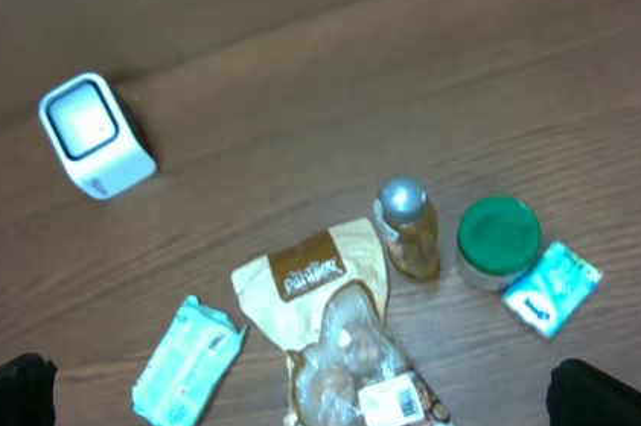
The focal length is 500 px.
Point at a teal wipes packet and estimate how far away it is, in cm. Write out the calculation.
Position in the image: (198, 349)
Edge pixels: (154, 425), (220, 311)
Apparent size = √((220 - 154)² + (425 - 311)²) = 132 px
Physical size ≈ 12.4 cm
Distance = focal length · physical size / apparent size = 500 · 12.4 / 132 = 47.0 cm
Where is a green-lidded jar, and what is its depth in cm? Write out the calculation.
Position in the image: (498, 233)
Edge pixels: (459, 243), (539, 243)
Apparent size = 539 - 459 = 80 px
Physical size ≈ 6.3 cm
Distance = focal length · physical size / apparent size = 500 · 6.3 / 80 = 39.4 cm
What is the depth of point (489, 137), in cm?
52.7
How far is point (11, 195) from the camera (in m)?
0.657
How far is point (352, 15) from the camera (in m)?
0.630
